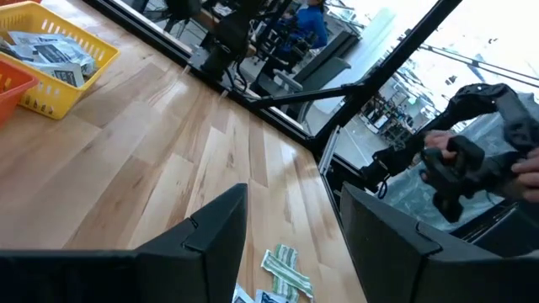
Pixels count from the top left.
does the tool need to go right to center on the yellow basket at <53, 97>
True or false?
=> false
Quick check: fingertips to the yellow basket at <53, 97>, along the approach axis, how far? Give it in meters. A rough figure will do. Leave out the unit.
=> 0.19
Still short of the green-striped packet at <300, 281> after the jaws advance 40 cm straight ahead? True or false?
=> false
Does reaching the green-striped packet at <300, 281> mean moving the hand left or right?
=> right
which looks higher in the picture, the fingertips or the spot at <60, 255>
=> the fingertips
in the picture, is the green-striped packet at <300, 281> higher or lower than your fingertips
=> lower
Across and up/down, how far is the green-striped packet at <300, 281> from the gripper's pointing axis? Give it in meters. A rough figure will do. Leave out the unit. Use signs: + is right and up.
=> (0.03, -0.23)
